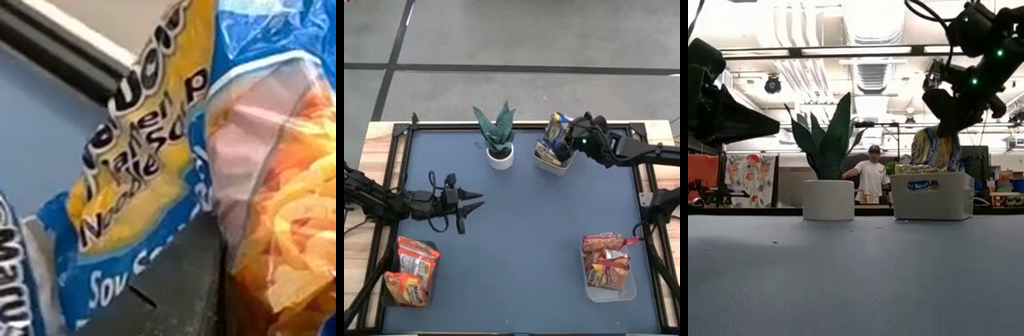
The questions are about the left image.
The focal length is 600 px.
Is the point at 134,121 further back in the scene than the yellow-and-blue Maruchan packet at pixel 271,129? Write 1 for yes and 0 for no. 1
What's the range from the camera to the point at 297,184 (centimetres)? around 9.2 cm
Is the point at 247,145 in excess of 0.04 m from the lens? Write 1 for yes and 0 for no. 1
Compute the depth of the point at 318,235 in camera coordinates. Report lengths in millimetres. around 87 mm
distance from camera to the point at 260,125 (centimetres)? around 9.9 cm
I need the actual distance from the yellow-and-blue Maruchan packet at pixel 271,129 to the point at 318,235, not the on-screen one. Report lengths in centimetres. around 2.0 cm
